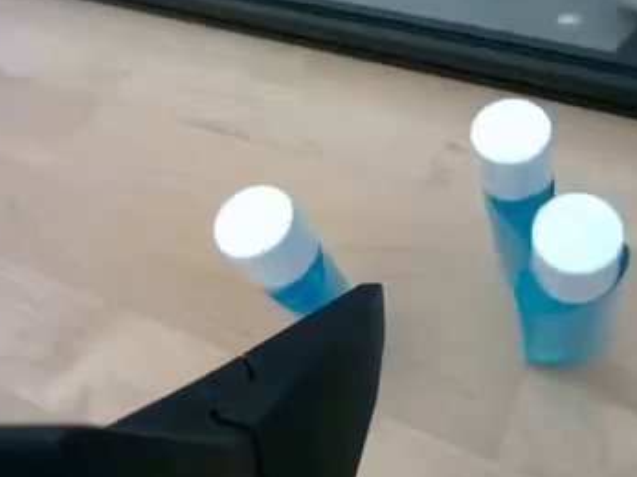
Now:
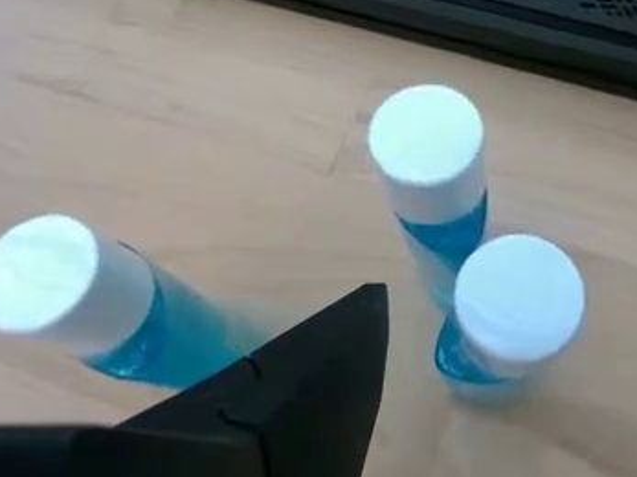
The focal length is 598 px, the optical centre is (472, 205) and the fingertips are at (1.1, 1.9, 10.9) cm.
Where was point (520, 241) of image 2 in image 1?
[575, 199]
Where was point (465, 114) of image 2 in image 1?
[539, 118]
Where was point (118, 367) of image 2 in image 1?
[287, 297]
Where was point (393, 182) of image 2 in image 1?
[487, 163]
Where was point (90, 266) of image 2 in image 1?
[289, 219]
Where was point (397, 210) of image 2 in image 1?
[487, 189]
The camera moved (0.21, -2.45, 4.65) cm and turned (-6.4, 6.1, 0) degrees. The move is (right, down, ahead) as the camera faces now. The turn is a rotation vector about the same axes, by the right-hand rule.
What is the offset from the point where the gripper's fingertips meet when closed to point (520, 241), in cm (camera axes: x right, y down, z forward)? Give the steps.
Match in image 1: (575, 199)
Lens distortion: small
With the camera's turn undone = (575, 199) rotated by (6.4, -6.1, 0) degrees = (511, 132)
Disparity in y = 132 - 241 = -109 px
Pixels from centre = 132 - 205 = -73 px
Depth = (focal length * move down - pixels from centre * move ahead) / disparity = (598 * (-2.45) - (-73) * 4.65) / (-109) = (-1465.1 - (-339.45)) / (-109) = -1125.65 / (-109) = 10.3 cm
Right of the camera = (x - centre x) * depth / focal length = (520 - 472) * 10.3 / 598 = 0.8 cm
Down from the camera = (y - centre y) * depth / focal length = (241 - 205) * 10.3 / 598 = 0.6 cm
From the fingertips = (right, down, depth) - fingertips = (0.8, 0.6, 10.3) - (1.1, 1.9, 10.9) = (-0.3, -1.3, -0.6) cm
Between the fingers? maybe
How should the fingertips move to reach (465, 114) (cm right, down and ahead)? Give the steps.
Match in image 1: (539, 118)
Lens distortion: small
With the camera's turn undone = (539, 118) rotated by (6.4, -6.1, 0) degrees = (476, 49)
Disparity in y = 49 - 114 = -65 px
Pixels from centre = 49 - 205 = -156 px
Depth = (focal length * move down - pixels from centre * move ahead) / disparity = (598 * (-2.45) - (-156) * 4.65) / (-65) = (-1465.1 - (-725.4)) / (-65) = -739.7 / (-65) = 11.4 cm
Right of the camera = (x - centre x) * depth / focal length = (465 - 472) * 11.4 / 598 = -0.1 cm
Down from the camera = (y - centre y) * depth / focal length = (114 - 205) * 11.4 / 598 = -1.7 cm
From the fingertips = (right, down, depth) - fingertips = (-0.1, -1.7, 11.4) - (1.1, 1.9, 10.9) = (-1.2, -3.6, 0.5) cm
Between the fingers? no
